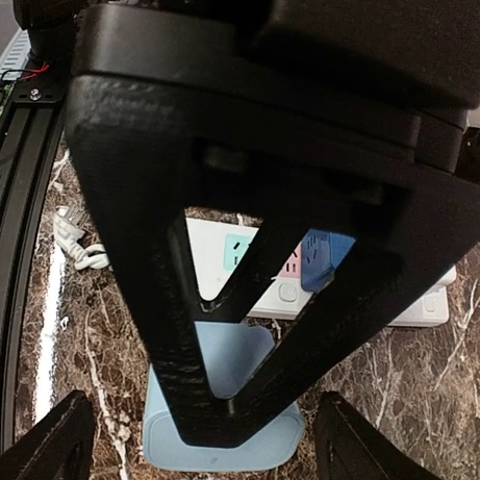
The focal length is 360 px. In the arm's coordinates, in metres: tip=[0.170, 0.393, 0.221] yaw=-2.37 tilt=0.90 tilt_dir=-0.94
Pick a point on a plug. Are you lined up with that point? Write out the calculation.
Plug: at (324, 257)
Going straight down, the gripper lands at: (205, 412)
Gap right in the image: about 0.116 m
Gap up in the image: about 0.102 m
Image right, in the arm's axes = (cos(yaw), sin(yaw)) = (cos(-2.37), sin(-2.37)) = (-0.717, -0.697)
Image up, in the arm's axes = (-sin(yaw), cos(yaw)) = (0.697, -0.717)
Move = gap right * image right + gap up * image up = 0.116 * (-0.717, -0.697) + 0.102 * (0.697, -0.717) = (-0.012, -0.154) m
Goal = tip + move = (0.170, 0.393) + (-0.012, -0.154) = (0.158, 0.239) m
Length of the move = sqrt((-0.012)^2 + (-0.154)^2) = 0.154 m
Lined up (within 0.02 m)? 0.154 >= 0.02, so no
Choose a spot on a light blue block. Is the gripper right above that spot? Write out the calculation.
Light blue block: at (235, 458)
Going straight down, the gripper lands at: (205, 412)
Gap right in the image: about 0.007 m
Gap up in the image: about -0.014 m
Image right, in the arm's axes = (cos(yaw), sin(yaw)) = (cos(-2.37), sin(-2.37)) = (-0.717, -0.697)
Image up, in the arm's axes = (-sin(yaw), cos(yaw)) = (0.697, -0.717)
Move = gap right * image right + gap up * image up = 0.007 * (-0.717, -0.697) + (-0.014) * (0.697, -0.717) = (-0.015, 0.005) m
Goal = tip + move = (0.170, 0.393) + (-0.015, 0.005) = (0.155, 0.398) m
Length of the move = sqrt((-0.015)^2 + 0.005^2) = 0.016 m
Lined up (within 0.02 m)? 0.016 < 0.02, so yes
